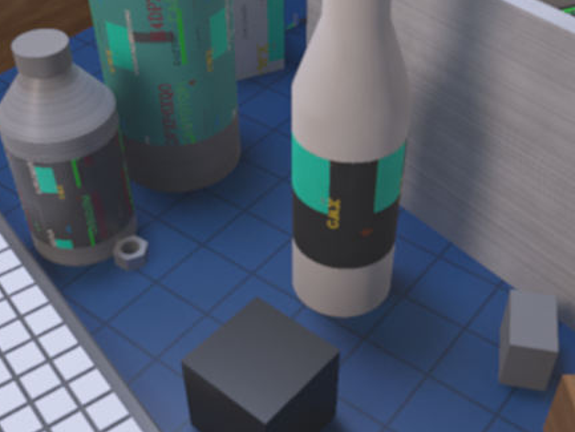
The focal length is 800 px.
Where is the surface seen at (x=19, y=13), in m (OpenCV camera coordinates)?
(-0.242, -0.182, 0.725)

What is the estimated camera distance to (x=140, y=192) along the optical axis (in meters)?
0.555

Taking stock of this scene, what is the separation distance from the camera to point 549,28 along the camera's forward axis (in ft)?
1.262

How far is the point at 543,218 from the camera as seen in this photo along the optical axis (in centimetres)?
44.1

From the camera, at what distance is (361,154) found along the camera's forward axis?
0.389m

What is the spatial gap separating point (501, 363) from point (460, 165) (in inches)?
4.70

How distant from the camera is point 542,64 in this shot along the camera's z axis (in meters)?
0.397

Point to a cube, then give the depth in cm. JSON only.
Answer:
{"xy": [262, 388], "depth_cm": 36.7}

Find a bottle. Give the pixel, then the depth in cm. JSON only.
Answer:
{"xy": [349, 125], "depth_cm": 37.8}

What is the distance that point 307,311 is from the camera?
0.472 meters

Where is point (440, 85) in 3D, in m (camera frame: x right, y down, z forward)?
(0.088, -0.075, 0.462)

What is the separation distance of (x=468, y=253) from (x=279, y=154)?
159mm

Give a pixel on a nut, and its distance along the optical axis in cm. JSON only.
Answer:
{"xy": [128, 258], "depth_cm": 49.2}

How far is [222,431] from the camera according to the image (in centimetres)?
39.1

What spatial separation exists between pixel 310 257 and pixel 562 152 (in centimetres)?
14.5

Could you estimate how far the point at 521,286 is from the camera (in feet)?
1.575
